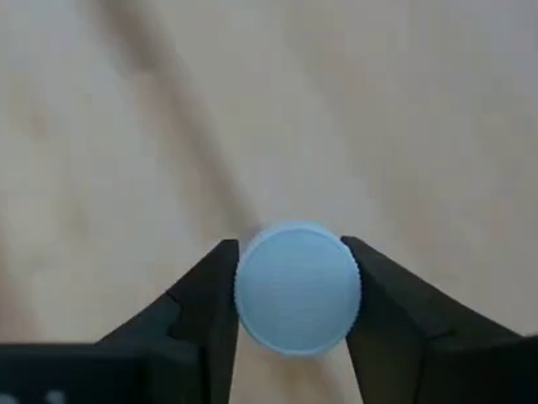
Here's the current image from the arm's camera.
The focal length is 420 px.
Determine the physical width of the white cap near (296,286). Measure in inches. 1.0 in
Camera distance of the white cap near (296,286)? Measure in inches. 3.3 in
